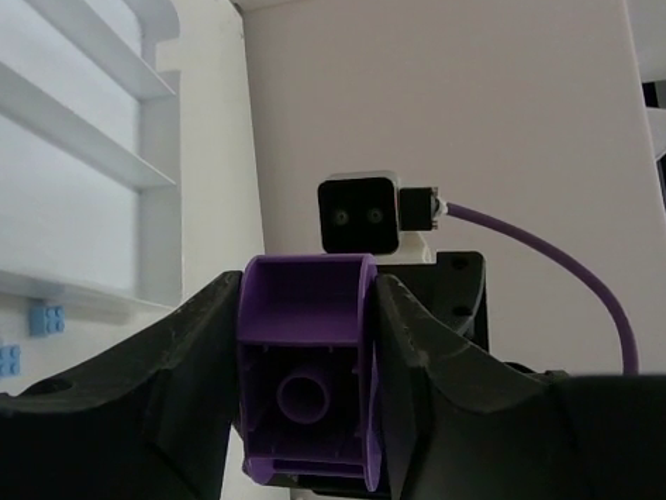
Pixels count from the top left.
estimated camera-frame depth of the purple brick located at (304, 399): 14 cm
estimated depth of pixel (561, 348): 73 cm
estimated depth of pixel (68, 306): 34 cm
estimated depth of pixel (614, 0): 74 cm
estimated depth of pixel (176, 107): 45 cm
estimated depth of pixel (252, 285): 14 cm
